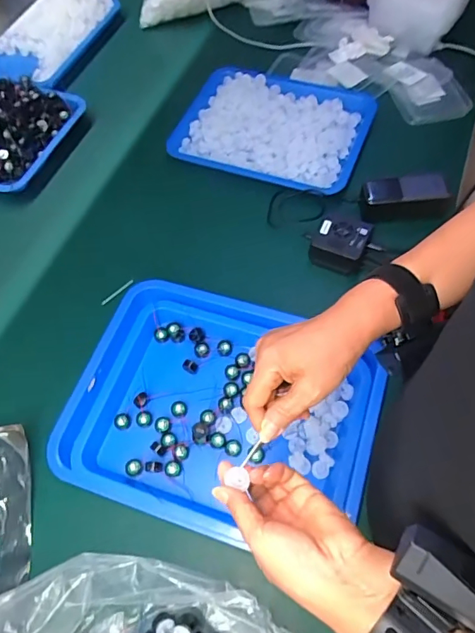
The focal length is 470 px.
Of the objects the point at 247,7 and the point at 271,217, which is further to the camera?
the point at 247,7

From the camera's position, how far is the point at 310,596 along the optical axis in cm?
30.9

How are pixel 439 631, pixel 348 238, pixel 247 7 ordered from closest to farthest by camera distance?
1. pixel 439 631
2. pixel 348 238
3. pixel 247 7

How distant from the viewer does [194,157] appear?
81.4 centimetres

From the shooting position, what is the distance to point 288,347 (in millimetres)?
384

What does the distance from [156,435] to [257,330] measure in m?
0.20

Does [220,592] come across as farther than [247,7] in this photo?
No

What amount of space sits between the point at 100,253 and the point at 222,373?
30.7 centimetres

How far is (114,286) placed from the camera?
0.80 meters

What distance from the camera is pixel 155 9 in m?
0.95

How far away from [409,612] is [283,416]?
0.16m

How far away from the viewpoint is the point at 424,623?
0.913 feet

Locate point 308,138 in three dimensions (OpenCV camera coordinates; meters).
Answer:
(0.126, -0.315, 0.826)

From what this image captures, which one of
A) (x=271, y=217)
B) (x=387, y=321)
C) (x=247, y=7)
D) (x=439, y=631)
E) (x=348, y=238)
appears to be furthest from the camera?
(x=247, y=7)

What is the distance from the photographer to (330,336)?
38.4 cm

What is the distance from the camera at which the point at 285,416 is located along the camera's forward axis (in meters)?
0.39

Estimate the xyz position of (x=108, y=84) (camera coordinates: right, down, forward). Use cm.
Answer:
(-25.7, -46.4, 93.2)

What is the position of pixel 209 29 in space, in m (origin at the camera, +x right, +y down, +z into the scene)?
(-0.059, -0.605, 0.983)

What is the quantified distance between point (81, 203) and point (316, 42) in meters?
0.58

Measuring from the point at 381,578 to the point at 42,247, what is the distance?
80.5cm

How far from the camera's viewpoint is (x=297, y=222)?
2.558 feet

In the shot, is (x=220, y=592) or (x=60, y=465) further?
(x=60, y=465)

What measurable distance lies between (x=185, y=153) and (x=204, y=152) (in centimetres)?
3.4
